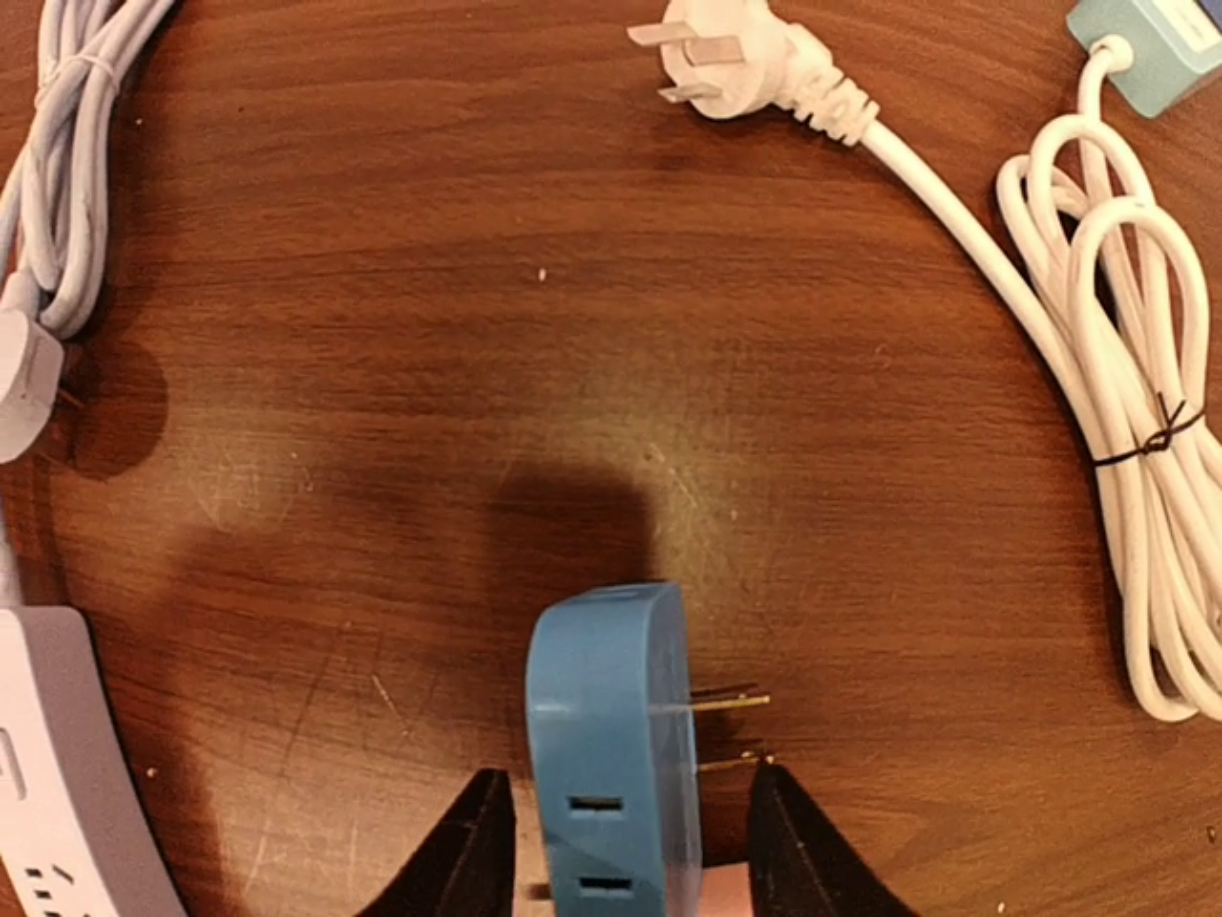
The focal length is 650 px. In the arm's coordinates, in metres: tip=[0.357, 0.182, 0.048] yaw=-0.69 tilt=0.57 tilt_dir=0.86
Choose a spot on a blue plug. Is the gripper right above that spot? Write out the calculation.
Blue plug: at (608, 688)
Going straight down, the gripper lands at: (630, 801)
Offset right in the image ≈ -0.002 m
Offset up in the image ≈ 0.022 m
Image right, in the arm's axes = (cos(yaw), sin(yaw)) = (cos(-0.69), sin(-0.69)) = (0.771, -0.637)
Image up, in the arm's axes = (-sin(yaw), cos(yaw)) = (0.637, 0.771)
Move = offset right × image right + offset up × image up = -0.002 × (0.771, -0.637) + 0.022 × (0.637, 0.771) = (0.012, 0.018) m
Target = tip + move = (0.357, 0.182) + (0.012, 0.018) = (0.369, 0.200) m
Length of the move = √(0.012² + 0.018²) = 0.022 m
Lined up (within 0.02 m)? 0.022 ≥ 0.02, so no
